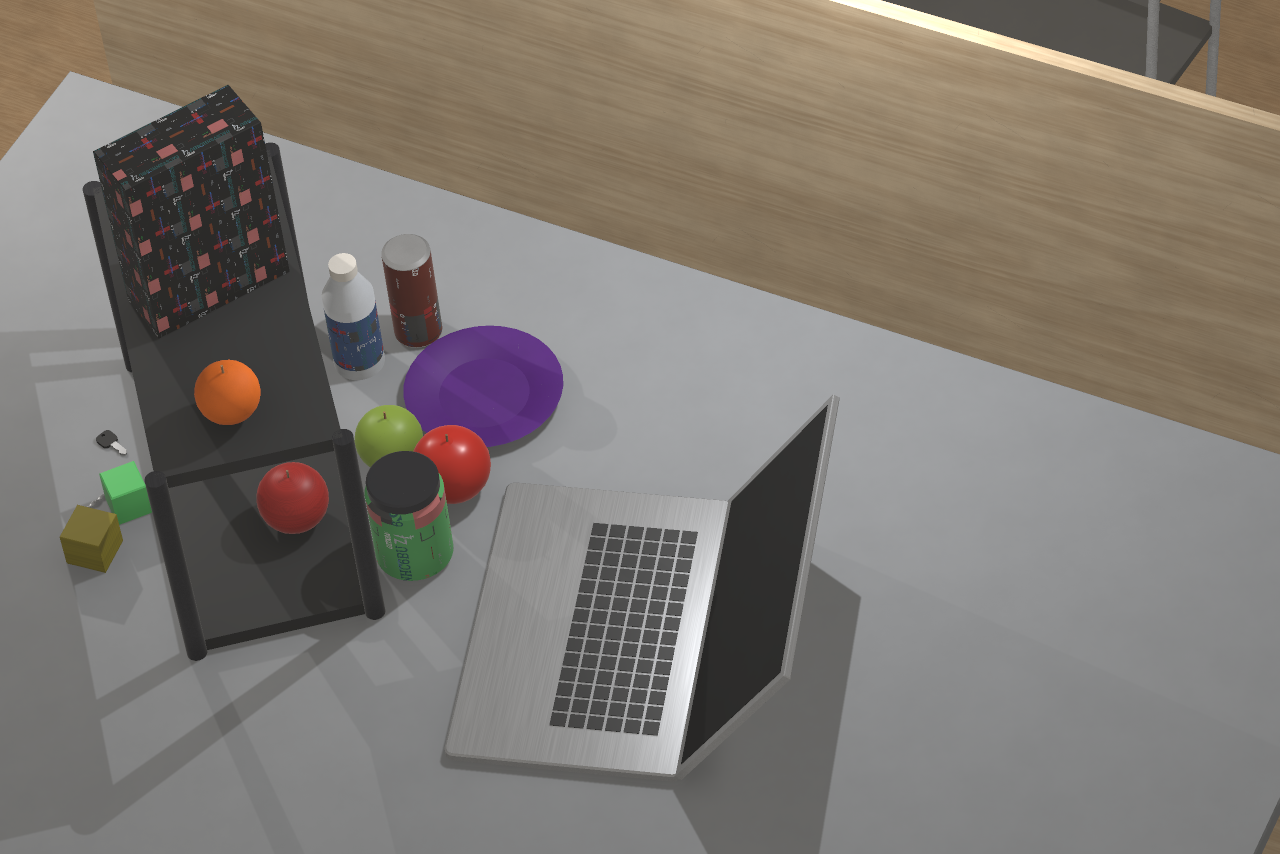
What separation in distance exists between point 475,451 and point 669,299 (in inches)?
13.28

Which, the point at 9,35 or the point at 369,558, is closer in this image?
the point at 369,558

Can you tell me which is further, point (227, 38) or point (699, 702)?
point (227, 38)

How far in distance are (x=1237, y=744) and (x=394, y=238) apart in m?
1.058

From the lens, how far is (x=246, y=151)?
4147mm

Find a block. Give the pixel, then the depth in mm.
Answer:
(125, 492), 4434 mm

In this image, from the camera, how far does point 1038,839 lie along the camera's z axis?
13.550 ft

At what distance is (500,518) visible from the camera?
14.505 feet

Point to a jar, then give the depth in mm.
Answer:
(408, 516), 4307 mm

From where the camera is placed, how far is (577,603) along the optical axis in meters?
4.340

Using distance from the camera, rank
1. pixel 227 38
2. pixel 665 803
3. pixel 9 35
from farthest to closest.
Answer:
pixel 9 35, pixel 227 38, pixel 665 803

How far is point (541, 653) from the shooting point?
14.117 ft

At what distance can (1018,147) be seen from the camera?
438.6cm

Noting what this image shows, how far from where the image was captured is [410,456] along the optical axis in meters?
4.336

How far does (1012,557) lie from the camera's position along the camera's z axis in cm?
435.8

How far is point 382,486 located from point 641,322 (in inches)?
16.93

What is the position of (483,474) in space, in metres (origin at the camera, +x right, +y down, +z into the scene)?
(-0.164, 0.050, 4.418)

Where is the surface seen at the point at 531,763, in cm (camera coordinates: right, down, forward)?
(-10.9, 33.7, 421.7)

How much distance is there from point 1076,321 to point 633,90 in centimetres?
54.5
